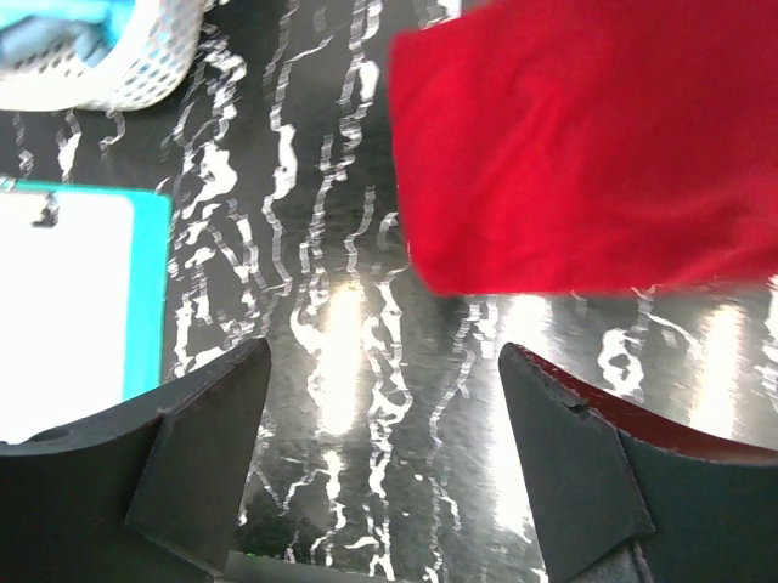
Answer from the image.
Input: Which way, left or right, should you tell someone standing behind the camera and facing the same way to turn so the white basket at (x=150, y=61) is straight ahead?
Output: left
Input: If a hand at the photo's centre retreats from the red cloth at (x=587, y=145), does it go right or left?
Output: left
